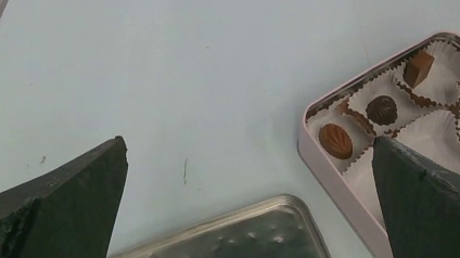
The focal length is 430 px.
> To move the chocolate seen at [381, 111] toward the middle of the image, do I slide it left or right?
left
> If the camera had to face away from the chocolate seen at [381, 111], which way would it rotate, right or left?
left
